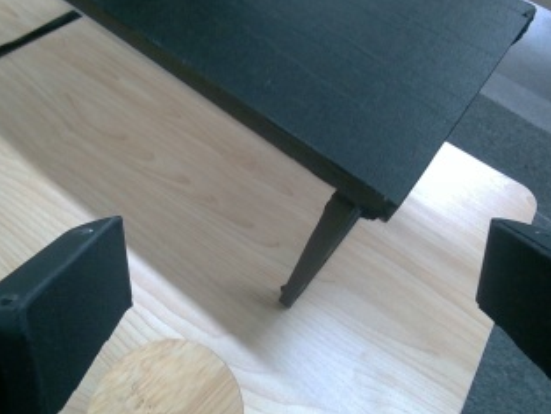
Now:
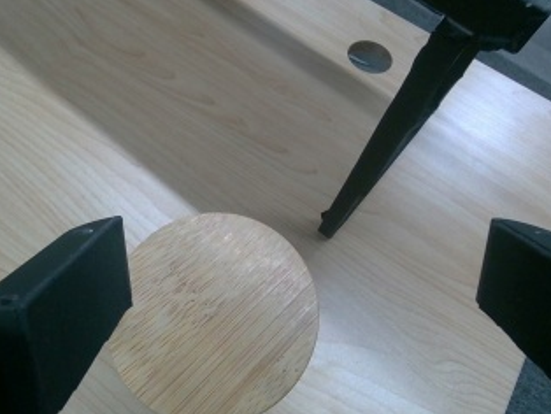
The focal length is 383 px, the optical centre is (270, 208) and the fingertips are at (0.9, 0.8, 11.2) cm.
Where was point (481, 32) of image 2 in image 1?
[360, 205]
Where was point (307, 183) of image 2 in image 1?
[270, 255]
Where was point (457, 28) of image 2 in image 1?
[346, 197]
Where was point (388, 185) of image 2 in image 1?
[343, 254]
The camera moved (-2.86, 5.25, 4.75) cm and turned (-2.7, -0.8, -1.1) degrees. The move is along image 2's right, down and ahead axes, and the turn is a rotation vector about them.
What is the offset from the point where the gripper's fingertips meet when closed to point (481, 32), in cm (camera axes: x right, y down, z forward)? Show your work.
Match in image 1: (360, 205)
Lens distortion: small
With the camera's turn undone = (360, 205) rotated by (2.7, 0.8, 1.1) degrees = (366, 189)
Disparity in y = 189 − 32 = 157 px
Pixels from centre = 189 − 208 = -19 px
Depth = (focal length × move down − pixels from centre × move ahead) / disparity = (383 × 5.25 − (-19) × 4.75) / 157 = (2010.75 − (-90.25)) / 157 = 2101 / 157 = 13.4 cm
Right of the camera = (x − centre x) × depth / focal length = (481 − 270) × 13.4 / 383 = 7.4 cm
Down from the camera = (y − centre y) × depth / focal length = (32 − 208) × 13.4 / 383 = -6.2 cm
From the fingertips = (right, down, depth) − fingertips = (7.4, -6.2, 13.4) − (0.9, 0.8, 11.2) = (6.5, -7.0, 2.2) cm
If I closed now, would that point be between the fingertips? no
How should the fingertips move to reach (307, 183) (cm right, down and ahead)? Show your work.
Match in image 1: (270, 255)
Lens distortion: small
With the camera's turn undone = (270, 255) rotated by (2.7, 0.8, 1.1) degrees = (275, 237)
Disparity in y = 237 − 183 = 54 px
Pixels from centre = 237 − 208 = 29 px
Depth = (focal length × move down − pixels from centre × move ahead) / disparity = (383 × 5.25 − 29 × 4.75) / 54 = (2010.75 − 137.75) / 54 = 1873 / 54 = 34.7 cm
Right of the camera = (x − centre x) × depth / focal length = (307 − 270) × 34.7 / 383 = 3.4 cm
Down from the camera = (y − centre y) × depth / focal length = (183 − 208) × 34.7 / 383 = -2.3 cm
From the fingertips = (right, down, depth) − fingertips = (3.4, -2.3, 34.7) − (0.9, 0.8, 11.2) = (2.5, -3.1, 23.5) cm
If I closed now, would that point be between the fingertips? no
